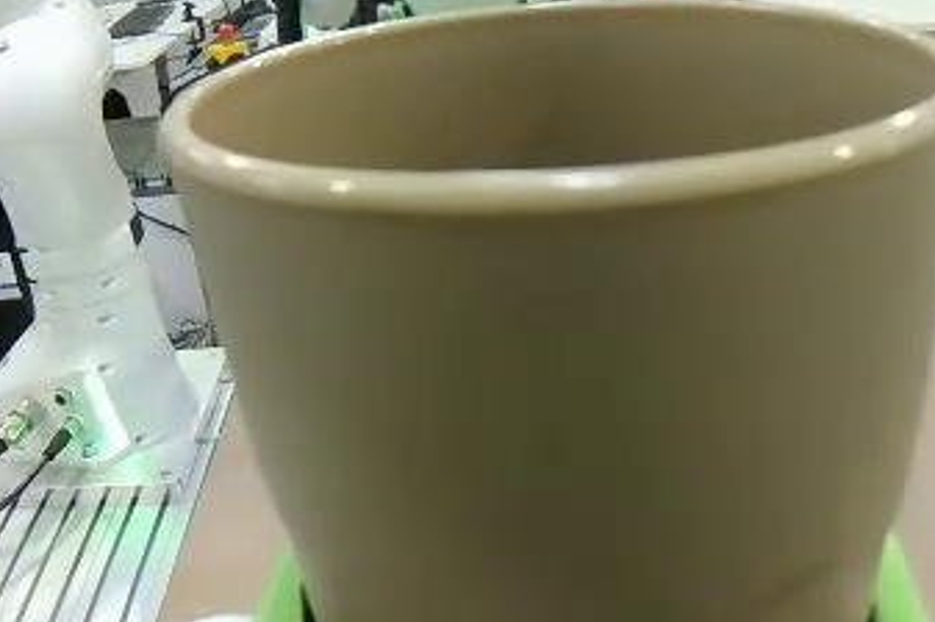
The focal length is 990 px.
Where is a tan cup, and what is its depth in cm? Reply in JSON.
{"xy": [572, 281], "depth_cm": 6.0}
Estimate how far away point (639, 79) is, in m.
0.122
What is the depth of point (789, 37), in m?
0.109
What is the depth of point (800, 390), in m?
0.067
